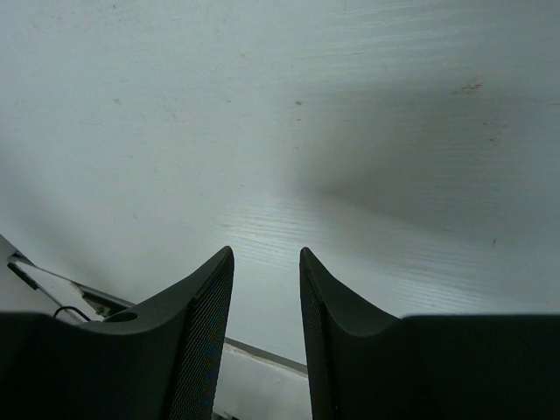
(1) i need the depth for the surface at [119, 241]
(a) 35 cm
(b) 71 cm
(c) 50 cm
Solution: a
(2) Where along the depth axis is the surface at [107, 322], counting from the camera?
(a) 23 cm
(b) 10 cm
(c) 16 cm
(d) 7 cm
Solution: d
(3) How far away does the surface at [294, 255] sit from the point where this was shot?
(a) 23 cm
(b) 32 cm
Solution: a
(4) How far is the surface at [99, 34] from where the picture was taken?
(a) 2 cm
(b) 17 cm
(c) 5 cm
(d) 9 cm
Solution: b
